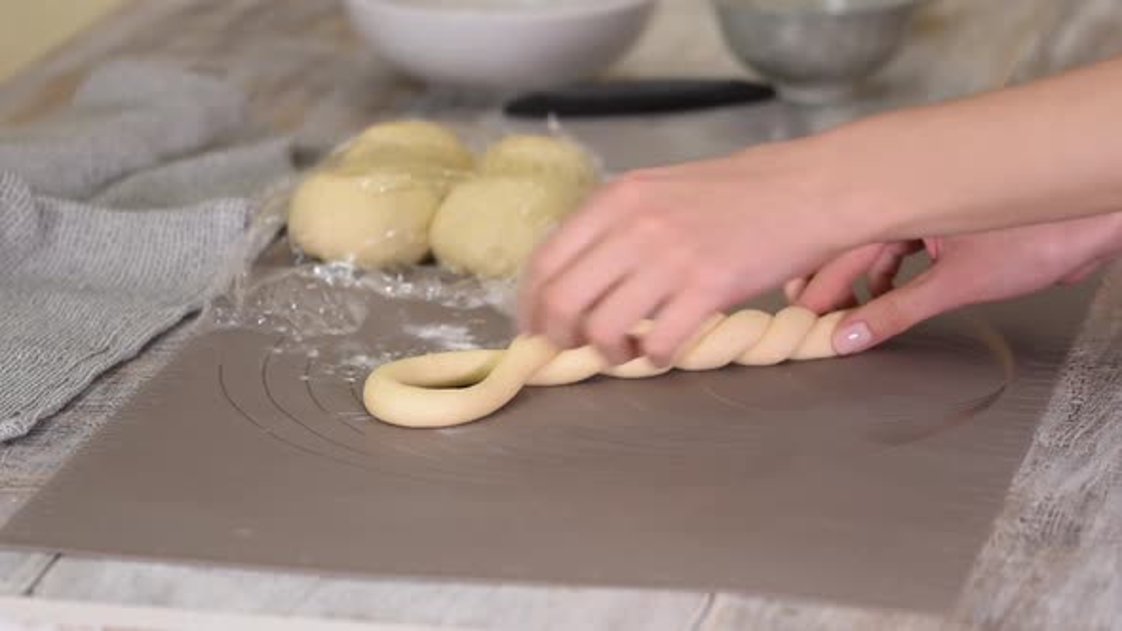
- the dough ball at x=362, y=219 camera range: 1.2 m
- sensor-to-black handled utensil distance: 1.5 m
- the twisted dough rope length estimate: 0.2 m
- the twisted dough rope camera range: 1.1 m
